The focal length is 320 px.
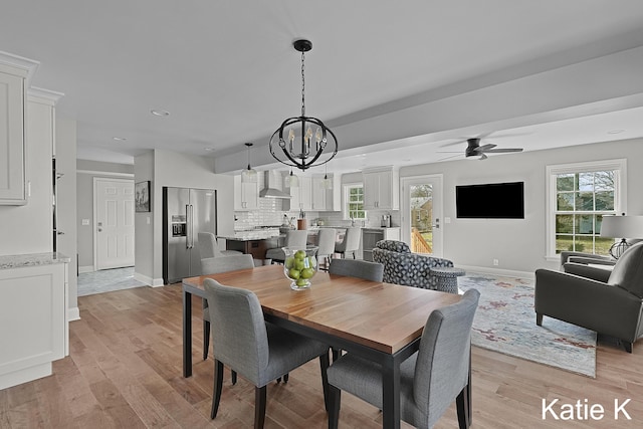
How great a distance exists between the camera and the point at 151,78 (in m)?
2.75

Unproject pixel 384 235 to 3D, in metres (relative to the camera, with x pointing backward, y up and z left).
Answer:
(-7.06, -0.46, -1.37)

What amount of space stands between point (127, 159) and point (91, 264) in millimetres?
2327

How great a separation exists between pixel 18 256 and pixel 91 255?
4.59 metres

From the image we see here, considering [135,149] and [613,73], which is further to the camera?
[135,149]

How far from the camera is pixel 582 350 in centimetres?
285

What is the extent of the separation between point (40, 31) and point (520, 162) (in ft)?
21.5

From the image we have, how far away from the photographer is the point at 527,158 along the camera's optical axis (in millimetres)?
5734

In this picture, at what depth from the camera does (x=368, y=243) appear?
7.38 m

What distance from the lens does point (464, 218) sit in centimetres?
651

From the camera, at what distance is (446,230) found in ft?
22.3

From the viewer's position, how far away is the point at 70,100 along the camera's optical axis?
10.7 ft

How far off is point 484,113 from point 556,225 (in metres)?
3.95

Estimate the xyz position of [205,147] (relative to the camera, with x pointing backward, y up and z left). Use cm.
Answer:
(-539, 112, 194)

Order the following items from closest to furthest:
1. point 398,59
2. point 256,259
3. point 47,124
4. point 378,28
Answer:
1. point 378,28
2. point 398,59
3. point 47,124
4. point 256,259

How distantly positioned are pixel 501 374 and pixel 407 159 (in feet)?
14.8

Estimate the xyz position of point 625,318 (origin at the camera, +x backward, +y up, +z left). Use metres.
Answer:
(-2.79, -0.90, -2.62)

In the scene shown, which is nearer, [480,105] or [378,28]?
[378,28]

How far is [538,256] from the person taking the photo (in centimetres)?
568

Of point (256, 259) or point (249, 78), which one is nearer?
point (249, 78)

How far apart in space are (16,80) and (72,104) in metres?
0.92

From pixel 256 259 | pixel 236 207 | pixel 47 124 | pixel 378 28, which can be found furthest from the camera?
pixel 236 207

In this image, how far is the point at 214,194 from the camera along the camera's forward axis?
6.30 m
